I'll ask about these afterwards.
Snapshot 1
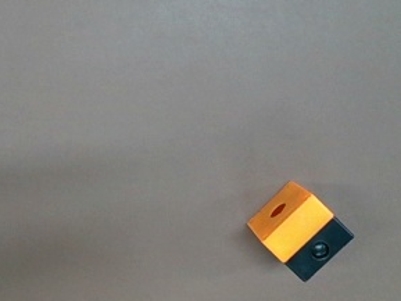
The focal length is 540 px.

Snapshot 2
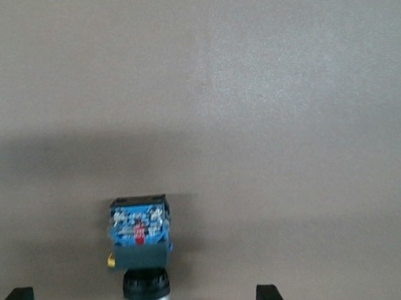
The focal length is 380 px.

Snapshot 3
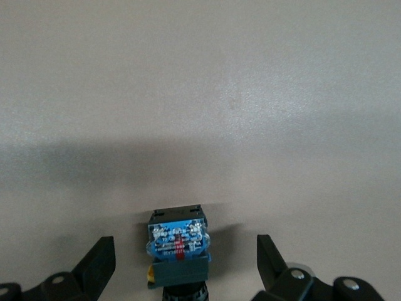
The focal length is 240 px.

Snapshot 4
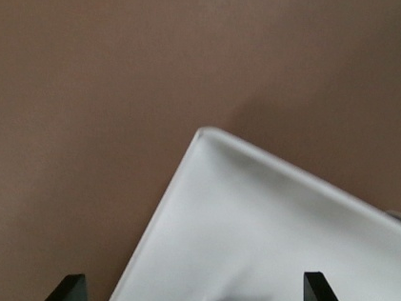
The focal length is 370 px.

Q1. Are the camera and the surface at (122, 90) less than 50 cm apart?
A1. yes

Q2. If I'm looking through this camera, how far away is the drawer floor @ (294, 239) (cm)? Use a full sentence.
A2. In this image, the depth of the drawer floor @ (294, 239) is roughly 30.3 cm.

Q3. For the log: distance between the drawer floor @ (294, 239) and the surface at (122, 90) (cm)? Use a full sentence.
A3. The estimated distance from the surface at (122, 90) to the drawer floor @ (294, 239) is 18.8 cm.

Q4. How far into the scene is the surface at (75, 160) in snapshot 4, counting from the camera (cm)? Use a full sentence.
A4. The distance from the camera to the surface at (75, 160) in snapshot 4 comes out to 30.5 cm.

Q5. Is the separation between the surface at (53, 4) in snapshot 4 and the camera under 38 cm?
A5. yes

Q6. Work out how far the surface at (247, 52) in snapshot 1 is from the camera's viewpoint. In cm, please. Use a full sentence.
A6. From the lens, the surface at (247, 52) in snapshot 1 is about 61.1 cm away.

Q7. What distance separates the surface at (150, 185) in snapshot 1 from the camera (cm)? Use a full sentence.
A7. The picture puts the surface at (150, 185) in snapshot 1 at a depth of 61.9 cm.

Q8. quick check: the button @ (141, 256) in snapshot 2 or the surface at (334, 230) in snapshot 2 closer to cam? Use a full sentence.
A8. Between the button @ (141, 256) in snapshot 2 and the surface at (334, 230) in snapshot 2, the one that comes first in depth is the button @ (141, 256) in snapshot 2.

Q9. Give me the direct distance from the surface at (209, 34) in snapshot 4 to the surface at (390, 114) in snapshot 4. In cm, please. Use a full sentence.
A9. The Euclidean distance from the surface at (209, 34) in snapshot 4 to the surface at (390, 114) in snapshot 4 measures 17.6 cm.

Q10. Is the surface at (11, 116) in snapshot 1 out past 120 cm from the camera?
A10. no

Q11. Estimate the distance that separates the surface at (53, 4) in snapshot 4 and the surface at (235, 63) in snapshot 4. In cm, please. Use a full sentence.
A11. From the surface at (53, 4) in snapshot 4 to the surface at (235, 63) in snapshot 4 it is 15.3 cm.

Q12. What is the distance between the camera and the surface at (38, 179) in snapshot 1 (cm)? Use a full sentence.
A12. The surface at (38, 179) in snapshot 1 is at a depth of 60.0 cm.

